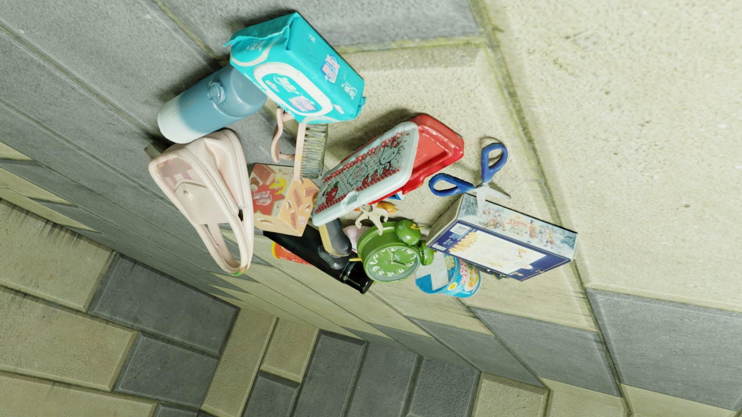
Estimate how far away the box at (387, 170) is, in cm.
65.5
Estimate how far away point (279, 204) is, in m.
0.863
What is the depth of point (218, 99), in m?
0.640
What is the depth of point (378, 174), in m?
0.755
